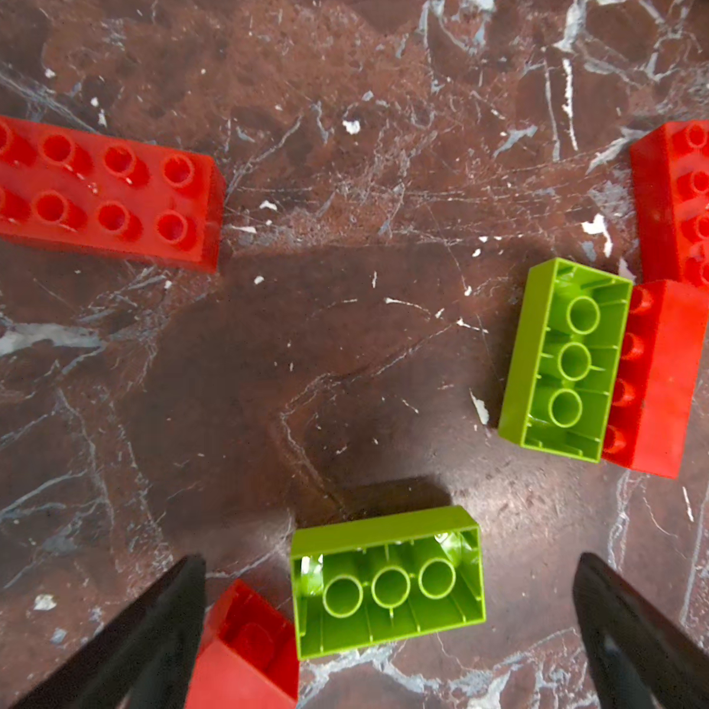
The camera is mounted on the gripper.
If a finger tracing straight across the picture must touch the red lego seen at 668,314 before the lime green lego seen at 388,579, does it start from the left or right?
right
If the gripper moved a little to the left in this view, would it get closer to the red lego seen at 668,314?
no
Zoomed in at the bottom of this image and scrolling up, which of the lime green lego seen at 388,579 or the red lego seen at 668,314 comes into view first?
the lime green lego
